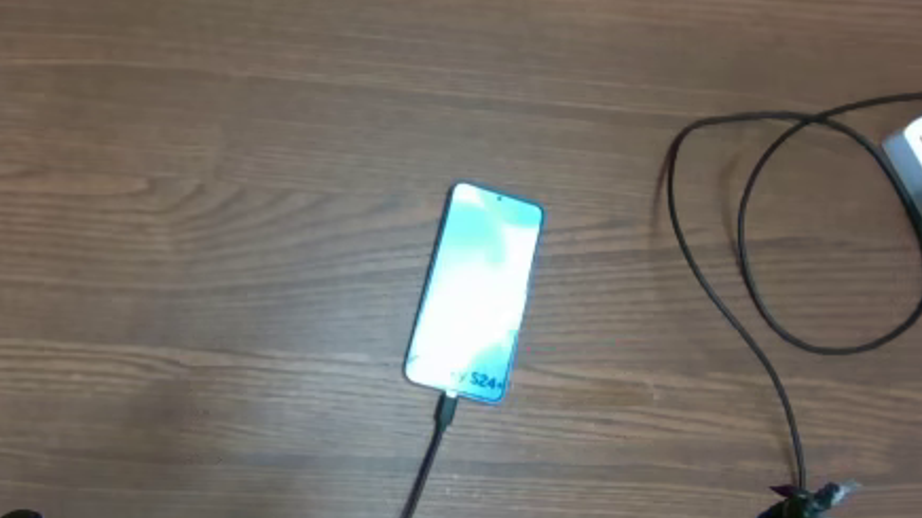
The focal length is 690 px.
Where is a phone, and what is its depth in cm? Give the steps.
Location: (459, 356)
Edges: (451, 391), (501, 194)
Span in pixels = sqrt((501 - 451)^2 + (391 - 194)^2) = 203 px
Actual span ≈ 15.6 cm
Distance = focal length * actual span / span in pixels = 690 * 15.6 / 203 = 53.0 cm
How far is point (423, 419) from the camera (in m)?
0.50
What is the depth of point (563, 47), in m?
0.57
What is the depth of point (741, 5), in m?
0.61
